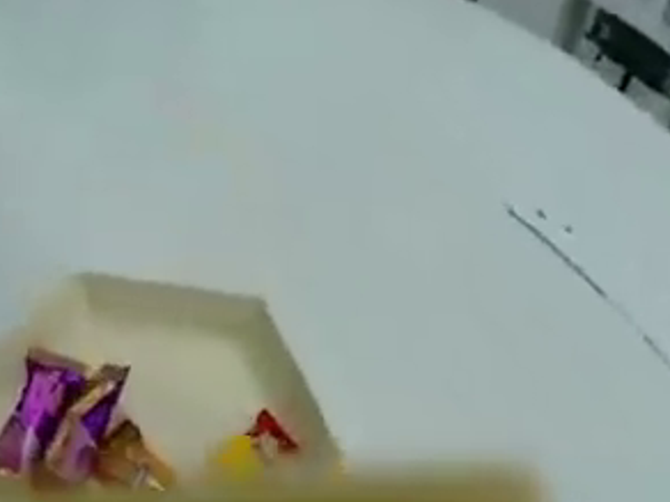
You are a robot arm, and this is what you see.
From the camera, how far is the point at x=503, y=390? Round it.
31 cm.
Determine the distance from the point at x=503, y=390 to the point at x=239, y=411. Round it.
18 cm.
If I'm looking through this camera, how far away is the point at x=441, y=152? Round it.
48 cm.
Could you estimate how far the point at x=26, y=145 is from the camera? Round it.
37 cm.
For the point at x=611, y=189 and the point at x=574, y=253, how much farther from the camera is the first? Round it.
10 cm.
How far would I have to move to get from the point at x=561, y=223 to the point at x=574, y=253 in a straight line? Round it.
4 cm.
